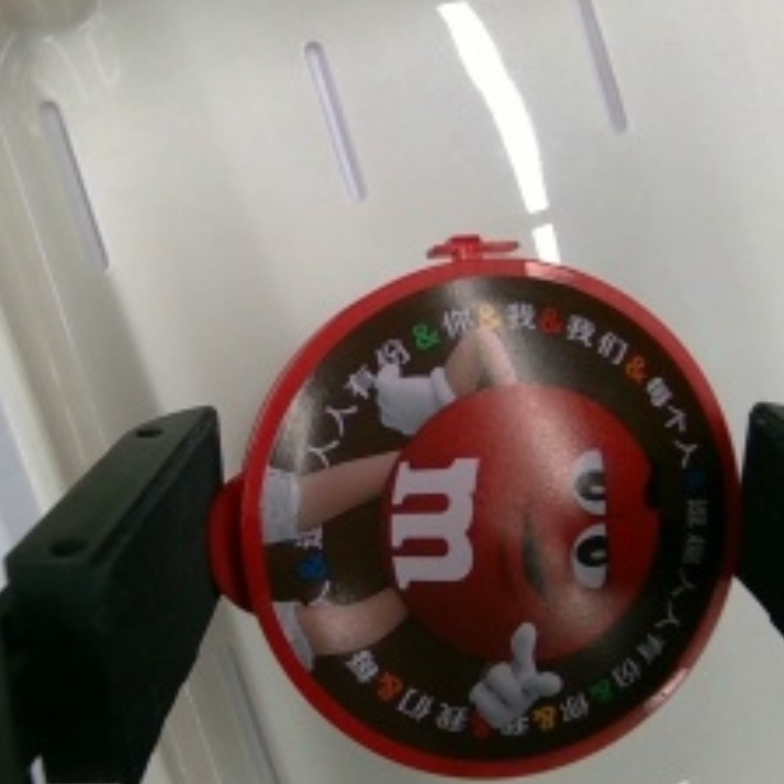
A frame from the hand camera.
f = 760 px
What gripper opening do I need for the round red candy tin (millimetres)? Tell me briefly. Best guess: 52 mm.
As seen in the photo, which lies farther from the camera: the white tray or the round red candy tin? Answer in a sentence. The white tray is farther.
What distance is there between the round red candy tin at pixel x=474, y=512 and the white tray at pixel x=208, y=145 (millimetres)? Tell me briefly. Best guess: 116 mm.
